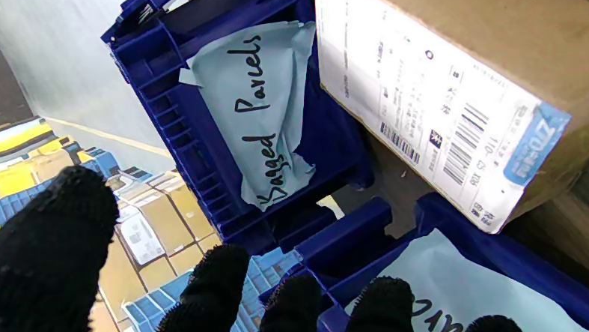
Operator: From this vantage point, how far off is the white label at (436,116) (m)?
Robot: 0.179m
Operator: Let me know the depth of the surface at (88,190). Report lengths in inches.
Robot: 3.0in
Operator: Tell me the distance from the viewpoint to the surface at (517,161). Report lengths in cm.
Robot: 15.4cm
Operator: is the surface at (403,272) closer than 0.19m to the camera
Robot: nope
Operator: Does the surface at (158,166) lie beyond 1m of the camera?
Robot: nope
